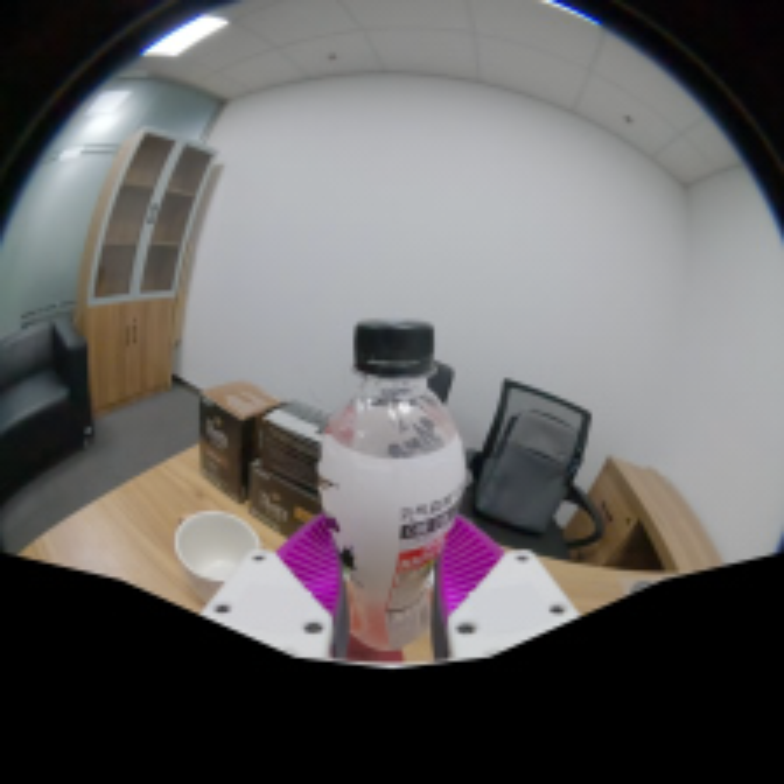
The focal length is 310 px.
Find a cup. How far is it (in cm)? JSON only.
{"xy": [211, 544], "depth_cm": 26.4}
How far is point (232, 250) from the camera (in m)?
1.674
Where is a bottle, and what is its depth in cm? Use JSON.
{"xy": [393, 460], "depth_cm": 9.1}
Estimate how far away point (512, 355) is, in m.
1.434
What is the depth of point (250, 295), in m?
1.713
